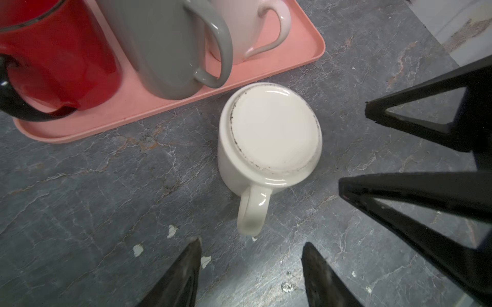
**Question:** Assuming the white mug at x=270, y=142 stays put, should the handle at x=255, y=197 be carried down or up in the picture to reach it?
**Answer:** up

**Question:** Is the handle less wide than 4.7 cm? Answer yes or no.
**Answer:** yes

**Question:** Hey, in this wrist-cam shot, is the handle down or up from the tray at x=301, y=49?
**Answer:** down

